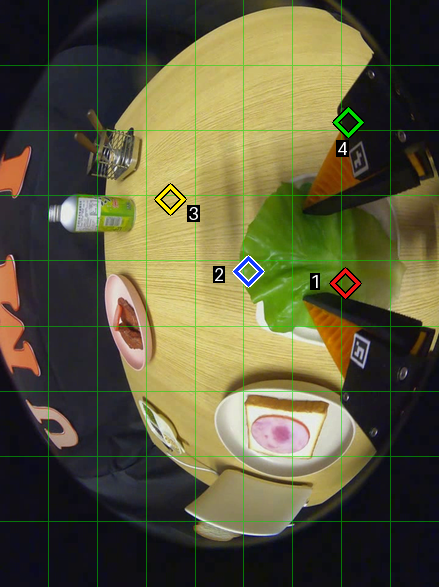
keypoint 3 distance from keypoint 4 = 248 millimeters
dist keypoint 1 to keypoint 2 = 87 millimeters
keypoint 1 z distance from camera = 120 millimeters
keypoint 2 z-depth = 157 millimeters
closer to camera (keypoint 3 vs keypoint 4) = keypoint 4
